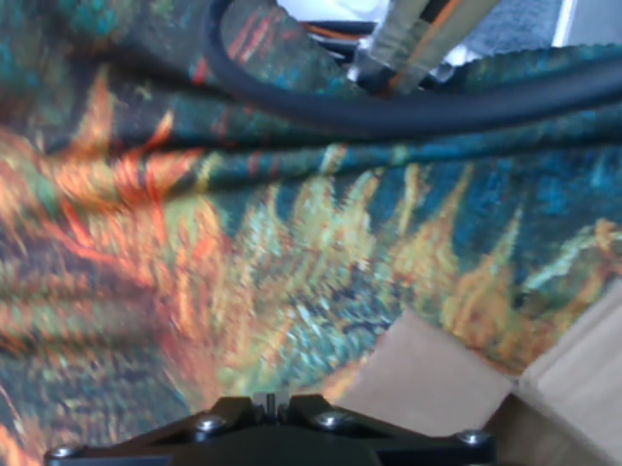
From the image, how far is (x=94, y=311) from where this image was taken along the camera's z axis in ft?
1.278

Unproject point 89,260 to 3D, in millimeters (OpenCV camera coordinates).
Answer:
(-137, 17, 392)

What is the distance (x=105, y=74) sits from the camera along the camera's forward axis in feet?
1.242

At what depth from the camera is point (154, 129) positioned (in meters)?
0.394

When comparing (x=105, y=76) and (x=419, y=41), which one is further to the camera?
(x=105, y=76)

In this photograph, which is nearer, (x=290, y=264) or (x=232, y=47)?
(x=232, y=47)

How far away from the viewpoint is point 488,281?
0.407 m

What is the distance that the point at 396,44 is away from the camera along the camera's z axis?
0.873 feet

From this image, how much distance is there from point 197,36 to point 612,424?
26.9 cm

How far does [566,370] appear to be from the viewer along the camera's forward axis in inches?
9.94

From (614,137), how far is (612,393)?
0.650ft

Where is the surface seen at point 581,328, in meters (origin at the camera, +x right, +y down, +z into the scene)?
(0.103, 0.037, 0.251)

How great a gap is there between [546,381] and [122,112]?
0.284 metres

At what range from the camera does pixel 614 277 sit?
41.1 centimetres

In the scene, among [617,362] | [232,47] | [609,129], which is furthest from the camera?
[609,129]

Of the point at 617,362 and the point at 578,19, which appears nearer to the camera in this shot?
the point at 617,362

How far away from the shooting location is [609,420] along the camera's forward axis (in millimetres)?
252

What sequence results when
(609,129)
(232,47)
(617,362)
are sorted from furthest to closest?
(609,129) > (232,47) > (617,362)

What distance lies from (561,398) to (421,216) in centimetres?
17.2

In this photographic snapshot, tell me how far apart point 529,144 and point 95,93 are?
26.2cm

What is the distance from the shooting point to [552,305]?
0.409m

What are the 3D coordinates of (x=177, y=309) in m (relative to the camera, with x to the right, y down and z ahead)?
(-0.083, 0.048, 0.393)

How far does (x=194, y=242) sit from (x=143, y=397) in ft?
0.333
